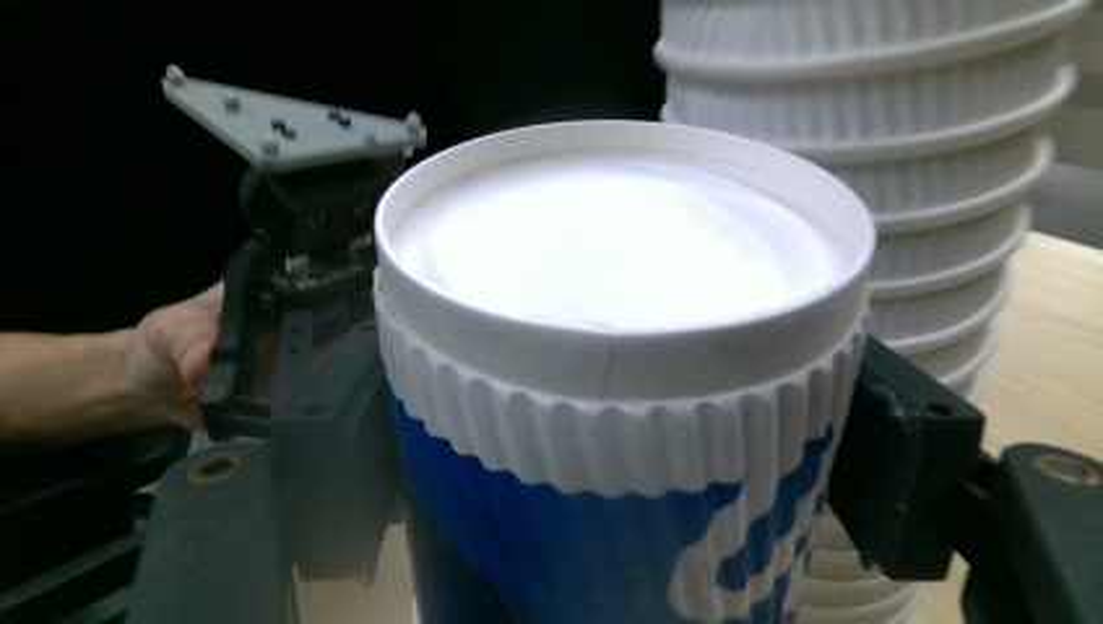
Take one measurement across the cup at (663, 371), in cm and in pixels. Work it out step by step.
Physical span ≈ 5.5 cm
Edge pixels: (386, 371), (854, 371)
Span in pixels = 854 - 386 = 468 px
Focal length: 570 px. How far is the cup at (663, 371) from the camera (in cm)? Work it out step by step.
Depth = focal length · physical span / span in pixels = 570 · 5.5 / 468 = 6.7 cm
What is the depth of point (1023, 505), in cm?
6.1
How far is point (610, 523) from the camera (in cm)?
5.9
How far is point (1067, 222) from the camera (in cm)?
164.1
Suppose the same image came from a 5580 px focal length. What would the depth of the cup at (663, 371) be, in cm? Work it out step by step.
Depth = focal length · physical span / span in pixels = 5580 · 5.5 / 468 = 65.6 cm
